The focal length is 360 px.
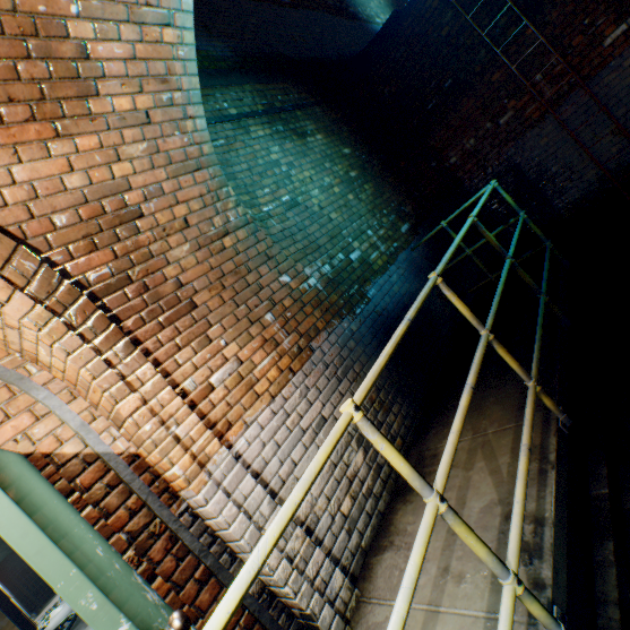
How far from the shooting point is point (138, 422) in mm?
2117

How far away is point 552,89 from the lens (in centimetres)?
509

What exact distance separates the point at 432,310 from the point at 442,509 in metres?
3.58

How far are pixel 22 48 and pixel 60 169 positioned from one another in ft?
1.88

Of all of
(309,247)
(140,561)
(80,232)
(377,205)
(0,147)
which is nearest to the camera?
(0,147)

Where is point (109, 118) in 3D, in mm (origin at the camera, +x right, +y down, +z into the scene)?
(-1289, -1237, 2263)

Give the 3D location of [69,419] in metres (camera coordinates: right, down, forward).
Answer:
(-1.45, 0.61, 2.19)

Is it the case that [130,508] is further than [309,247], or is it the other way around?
[309,247]

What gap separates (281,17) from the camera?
22.1 ft

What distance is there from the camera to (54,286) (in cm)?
204

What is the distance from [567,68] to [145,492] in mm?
6670

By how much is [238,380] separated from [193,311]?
62 cm

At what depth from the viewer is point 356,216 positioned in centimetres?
486

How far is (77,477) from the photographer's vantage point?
211 centimetres

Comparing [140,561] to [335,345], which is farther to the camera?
[335,345]

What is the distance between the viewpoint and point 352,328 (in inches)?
148

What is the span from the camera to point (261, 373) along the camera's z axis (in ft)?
9.56

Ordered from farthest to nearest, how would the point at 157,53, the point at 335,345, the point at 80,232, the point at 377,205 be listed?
1. the point at 377,205
2. the point at 335,345
3. the point at 157,53
4. the point at 80,232

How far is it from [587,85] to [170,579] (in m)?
7.15

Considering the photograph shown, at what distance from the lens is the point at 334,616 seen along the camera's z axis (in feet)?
7.37

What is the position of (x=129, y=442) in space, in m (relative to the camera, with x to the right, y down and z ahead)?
(-1.16, 0.79, 2.30)

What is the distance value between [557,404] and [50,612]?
16588 millimetres
